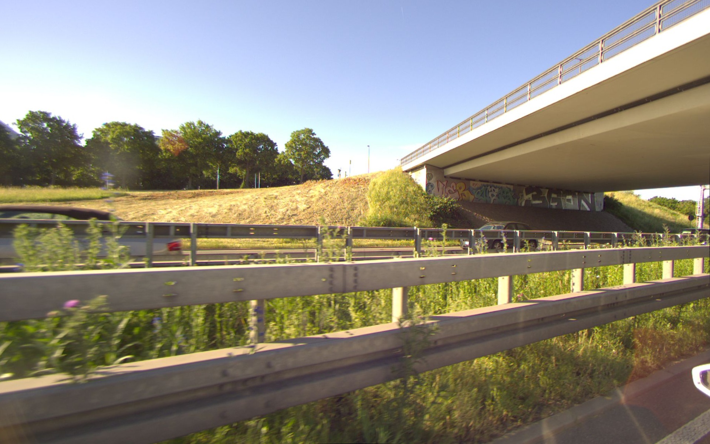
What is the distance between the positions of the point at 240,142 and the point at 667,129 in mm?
63671

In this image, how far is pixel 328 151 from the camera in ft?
227

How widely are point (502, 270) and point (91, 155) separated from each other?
7957 cm

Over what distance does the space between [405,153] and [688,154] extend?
23854 millimetres

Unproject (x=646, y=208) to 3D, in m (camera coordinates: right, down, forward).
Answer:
(45.72, -2.45, 57.66)

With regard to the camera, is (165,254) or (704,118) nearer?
(165,254)

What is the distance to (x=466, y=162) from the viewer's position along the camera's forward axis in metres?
30.3

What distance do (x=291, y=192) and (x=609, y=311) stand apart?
30.7 m

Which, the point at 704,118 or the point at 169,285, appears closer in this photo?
the point at 169,285

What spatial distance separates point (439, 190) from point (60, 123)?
2855 inches

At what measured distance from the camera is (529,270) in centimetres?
345

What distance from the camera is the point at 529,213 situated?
40070 mm

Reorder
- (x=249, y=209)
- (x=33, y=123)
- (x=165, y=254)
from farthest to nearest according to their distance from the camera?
(x=33, y=123)
(x=249, y=209)
(x=165, y=254)

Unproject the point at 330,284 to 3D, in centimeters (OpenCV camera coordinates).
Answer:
(-17, 36, 228)

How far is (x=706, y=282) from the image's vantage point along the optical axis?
18.8 ft

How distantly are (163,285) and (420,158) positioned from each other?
32.0 metres

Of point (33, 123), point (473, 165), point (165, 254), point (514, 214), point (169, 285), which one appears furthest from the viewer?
point (33, 123)

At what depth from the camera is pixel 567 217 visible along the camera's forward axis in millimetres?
43540

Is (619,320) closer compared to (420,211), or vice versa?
(619,320)

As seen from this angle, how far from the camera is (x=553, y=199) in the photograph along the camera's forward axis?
4673 centimetres

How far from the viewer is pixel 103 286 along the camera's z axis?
11.1 ft

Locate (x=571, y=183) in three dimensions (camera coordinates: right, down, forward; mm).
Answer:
(24733, -4622, 42187)

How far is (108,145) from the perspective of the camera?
213ft
